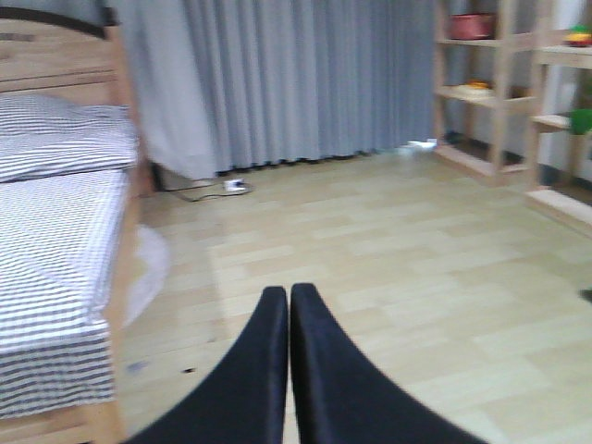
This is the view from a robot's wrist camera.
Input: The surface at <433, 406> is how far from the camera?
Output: Looks like 127.6 cm.
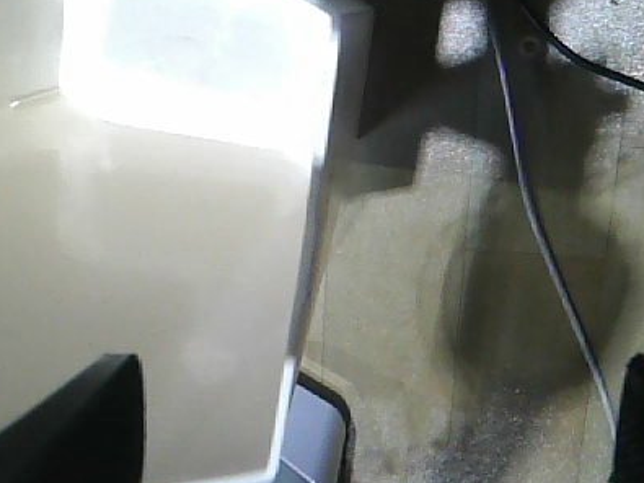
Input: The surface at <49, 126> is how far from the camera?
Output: Looks like 63.4 cm.
